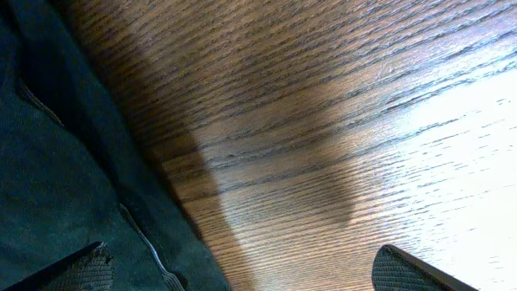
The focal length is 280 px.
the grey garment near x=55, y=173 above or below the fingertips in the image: above
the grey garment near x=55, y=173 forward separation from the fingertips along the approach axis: 0.03 meters
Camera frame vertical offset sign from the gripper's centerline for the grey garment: up
